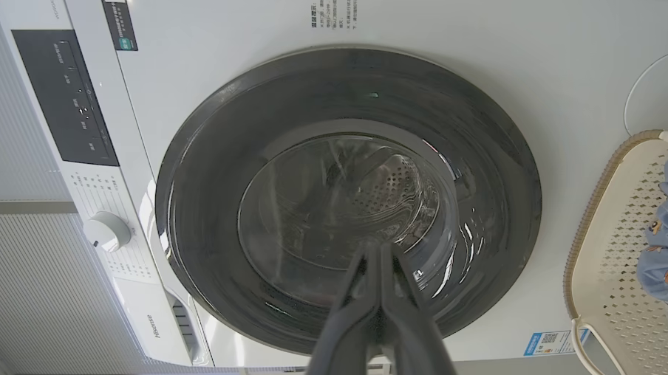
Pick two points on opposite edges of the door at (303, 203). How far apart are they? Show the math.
Real size ≈ 43.0 cm
Edges: (161, 223), (537, 171)
Size in pixels = √((537 − 161)² + (223 − 171)²) = 380 px
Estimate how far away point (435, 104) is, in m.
0.354
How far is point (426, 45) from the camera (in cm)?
36.3
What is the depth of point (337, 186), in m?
0.485
